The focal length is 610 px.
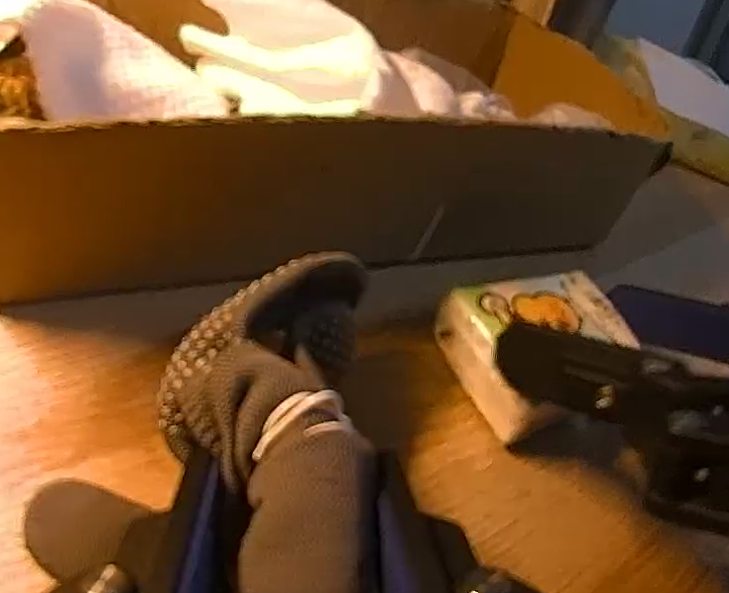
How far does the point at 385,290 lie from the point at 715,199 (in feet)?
0.983

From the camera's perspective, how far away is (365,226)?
0.195 m

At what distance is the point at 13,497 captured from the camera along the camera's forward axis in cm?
12.3

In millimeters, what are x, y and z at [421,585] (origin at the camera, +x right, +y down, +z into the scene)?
(9, 40, 78)

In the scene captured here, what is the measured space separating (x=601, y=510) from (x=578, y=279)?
79mm

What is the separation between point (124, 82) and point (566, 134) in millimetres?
141

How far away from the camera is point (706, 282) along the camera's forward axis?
289mm

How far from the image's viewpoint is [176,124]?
5.15 inches

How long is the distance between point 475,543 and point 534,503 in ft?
0.084

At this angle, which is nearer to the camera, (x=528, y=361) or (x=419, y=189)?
(x=528, y=361)

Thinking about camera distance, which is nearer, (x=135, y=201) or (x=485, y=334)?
(x=135, y=201)

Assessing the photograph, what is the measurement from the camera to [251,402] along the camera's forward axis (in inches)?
4.34

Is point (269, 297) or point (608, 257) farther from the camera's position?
point (608, 257)

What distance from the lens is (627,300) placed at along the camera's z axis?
0.663 feet

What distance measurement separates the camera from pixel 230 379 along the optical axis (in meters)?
0.113

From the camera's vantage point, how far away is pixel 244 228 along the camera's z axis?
0.173 m

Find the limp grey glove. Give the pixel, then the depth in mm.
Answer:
(284, 472), 100 mm

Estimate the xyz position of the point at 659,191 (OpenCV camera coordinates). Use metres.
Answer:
(0.187, -0.067, 0.346)
